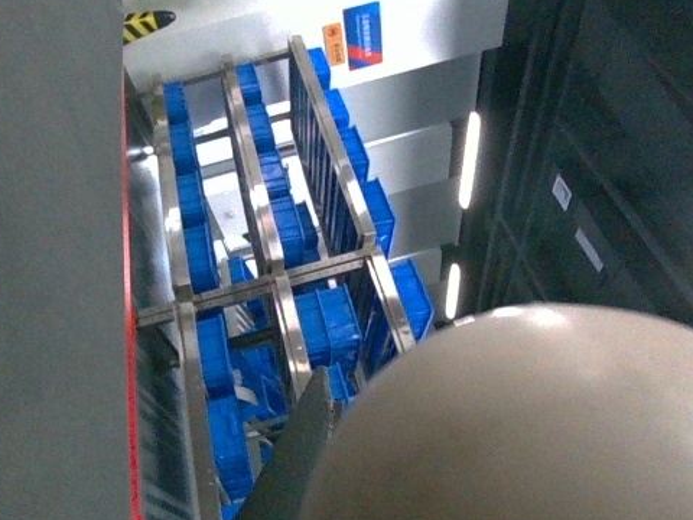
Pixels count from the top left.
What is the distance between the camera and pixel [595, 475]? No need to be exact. ~7 centimeters
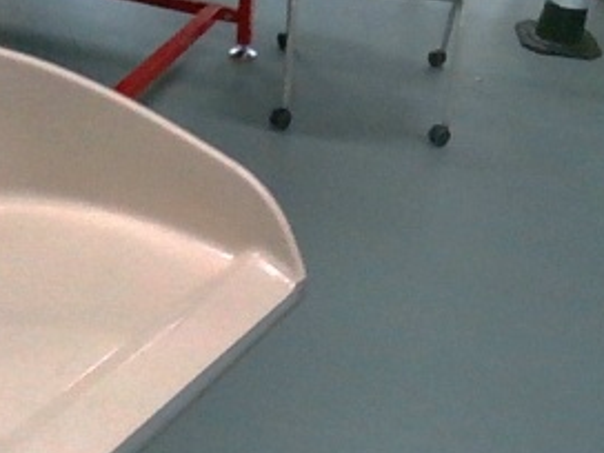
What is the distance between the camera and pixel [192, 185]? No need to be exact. ~30 centimeters
